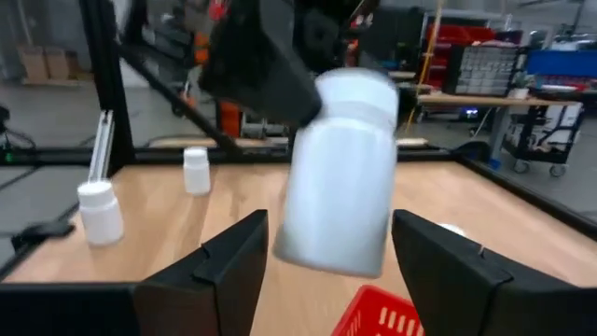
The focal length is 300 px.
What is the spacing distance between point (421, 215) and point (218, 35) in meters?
0.419

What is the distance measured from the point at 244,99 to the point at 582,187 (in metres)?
3.743

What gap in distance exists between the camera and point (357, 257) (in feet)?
0.340

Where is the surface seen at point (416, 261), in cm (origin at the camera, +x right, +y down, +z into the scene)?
(3.4, 2.6, 8.7)

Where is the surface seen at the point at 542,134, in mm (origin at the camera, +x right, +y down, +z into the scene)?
(2506, -368, 3085)

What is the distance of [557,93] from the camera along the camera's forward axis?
2617mm

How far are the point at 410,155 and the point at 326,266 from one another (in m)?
0.643

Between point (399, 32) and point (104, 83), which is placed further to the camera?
point (399, 32)

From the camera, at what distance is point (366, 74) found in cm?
11.4

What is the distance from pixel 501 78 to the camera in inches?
97.31

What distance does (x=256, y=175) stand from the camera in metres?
0.588

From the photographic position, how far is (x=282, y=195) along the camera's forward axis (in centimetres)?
51.2

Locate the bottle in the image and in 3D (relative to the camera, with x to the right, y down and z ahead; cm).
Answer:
(338,177), at (1.3, 0.3, 10.5)

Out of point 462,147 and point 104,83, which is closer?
point 104,83

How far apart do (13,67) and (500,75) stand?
647.4cm

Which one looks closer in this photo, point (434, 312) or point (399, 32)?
point (434, 312)

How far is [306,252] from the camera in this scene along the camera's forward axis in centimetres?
10.4

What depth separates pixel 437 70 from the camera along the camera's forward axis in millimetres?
4255
